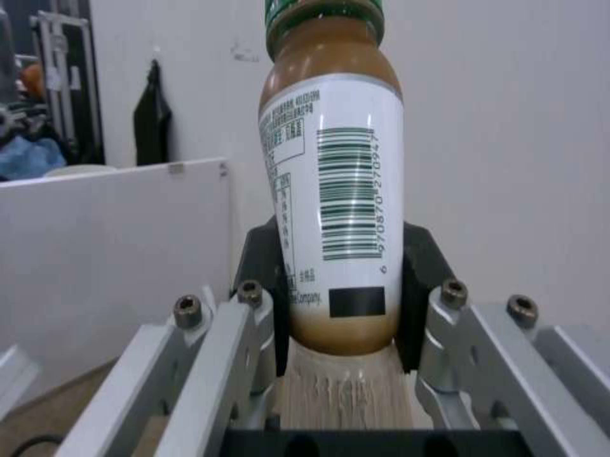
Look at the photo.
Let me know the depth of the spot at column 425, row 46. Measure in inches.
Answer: About 22.0 in from the camera.
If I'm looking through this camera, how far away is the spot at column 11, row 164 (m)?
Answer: Depth: 1.605 m.
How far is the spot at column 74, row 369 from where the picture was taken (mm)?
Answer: Roughly 780 mm.
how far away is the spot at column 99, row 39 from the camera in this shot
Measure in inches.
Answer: The spot at column 99, row 39 sits about 63.6 in away.
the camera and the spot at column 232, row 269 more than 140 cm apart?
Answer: No
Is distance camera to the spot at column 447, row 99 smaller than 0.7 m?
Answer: Yes
